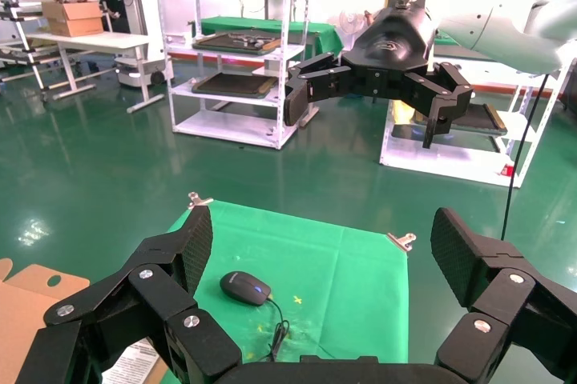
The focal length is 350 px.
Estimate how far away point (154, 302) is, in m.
0.094
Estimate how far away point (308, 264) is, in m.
0.791
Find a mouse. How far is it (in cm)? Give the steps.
Pixel: (241, 286)
Edges: (223, 277), (266, 298)
Span in pixels = sqrt((266 - 223)**2 + (298 - 277)**2) = 48 px
True span ~ 9.5 cm
Depth = focal length * true span / span in pixels = 350 * 9.5 / 48 = 69.3 cm
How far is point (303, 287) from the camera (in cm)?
73.3
